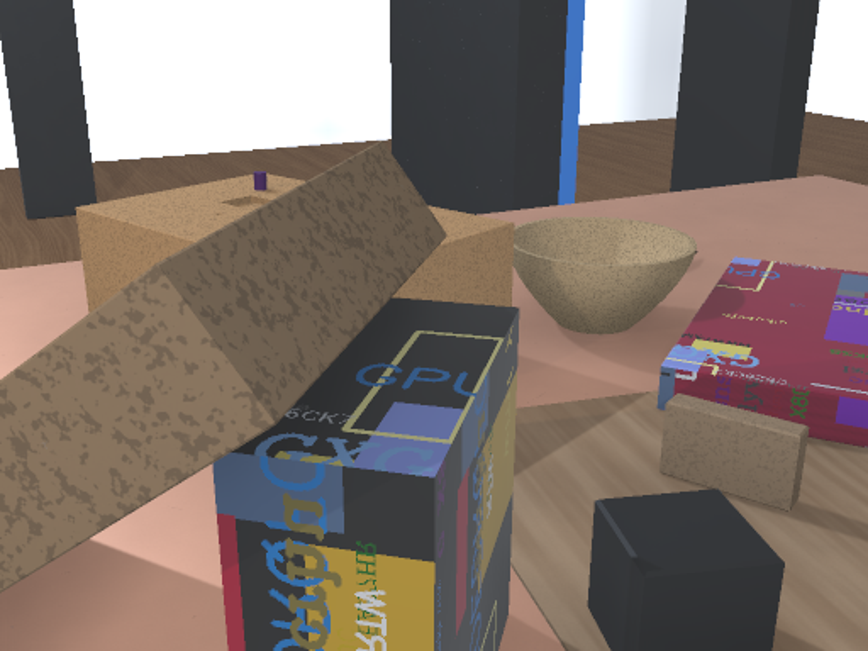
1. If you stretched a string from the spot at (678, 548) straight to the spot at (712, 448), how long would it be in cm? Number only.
11.0
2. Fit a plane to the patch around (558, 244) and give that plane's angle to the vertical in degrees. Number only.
27
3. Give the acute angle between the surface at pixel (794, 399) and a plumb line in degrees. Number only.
0
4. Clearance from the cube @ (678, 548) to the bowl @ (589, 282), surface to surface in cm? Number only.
20.8
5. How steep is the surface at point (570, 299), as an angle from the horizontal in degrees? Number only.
57
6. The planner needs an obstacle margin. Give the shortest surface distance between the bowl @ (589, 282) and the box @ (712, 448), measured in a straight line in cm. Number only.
12.1
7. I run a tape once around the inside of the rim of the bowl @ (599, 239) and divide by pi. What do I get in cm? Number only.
9.8
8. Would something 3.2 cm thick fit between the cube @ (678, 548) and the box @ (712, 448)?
yes
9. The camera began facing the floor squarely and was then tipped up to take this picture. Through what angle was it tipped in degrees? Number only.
70
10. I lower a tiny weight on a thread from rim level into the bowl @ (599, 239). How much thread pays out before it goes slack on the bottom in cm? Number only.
4.5
